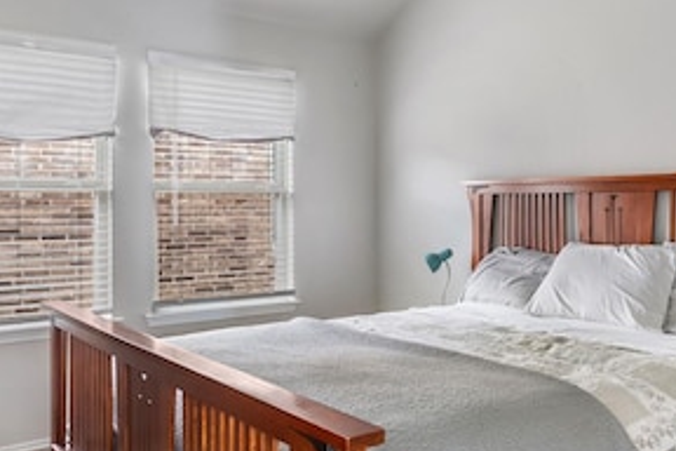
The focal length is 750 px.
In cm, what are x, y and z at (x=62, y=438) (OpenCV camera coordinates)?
(-98, 77, 298)

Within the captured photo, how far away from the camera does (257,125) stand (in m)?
4.69

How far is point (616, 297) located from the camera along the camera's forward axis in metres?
2.99

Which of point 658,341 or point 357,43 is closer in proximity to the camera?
point 658,341

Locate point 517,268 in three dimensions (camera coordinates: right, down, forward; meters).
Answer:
(0.91, 0.22, 3.67)

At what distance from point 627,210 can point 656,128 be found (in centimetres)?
41

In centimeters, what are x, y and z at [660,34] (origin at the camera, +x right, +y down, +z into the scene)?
(151, -89, 326)

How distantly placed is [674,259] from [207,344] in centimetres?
191

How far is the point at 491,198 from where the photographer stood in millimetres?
4141

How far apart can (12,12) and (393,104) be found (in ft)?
7.40

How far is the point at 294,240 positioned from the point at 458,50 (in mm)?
1589

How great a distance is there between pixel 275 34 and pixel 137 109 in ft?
3.29

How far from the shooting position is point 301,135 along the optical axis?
4868 mm

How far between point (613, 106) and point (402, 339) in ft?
5.35

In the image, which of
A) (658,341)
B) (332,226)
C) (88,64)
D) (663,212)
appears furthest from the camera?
(332,226)

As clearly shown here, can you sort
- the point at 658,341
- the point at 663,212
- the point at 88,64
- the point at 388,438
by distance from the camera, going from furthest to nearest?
the point at 88,64
the point at 663,212
the point at 658,341
the point at 388,438

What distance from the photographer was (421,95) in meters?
4.74

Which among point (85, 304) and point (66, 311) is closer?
point (66, 311)

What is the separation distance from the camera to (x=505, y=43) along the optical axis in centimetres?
411

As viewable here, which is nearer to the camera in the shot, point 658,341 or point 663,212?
point 658,341

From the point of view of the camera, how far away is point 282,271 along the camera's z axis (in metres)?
4.89

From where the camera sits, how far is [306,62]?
15.9ft

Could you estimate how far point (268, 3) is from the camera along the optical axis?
453cm
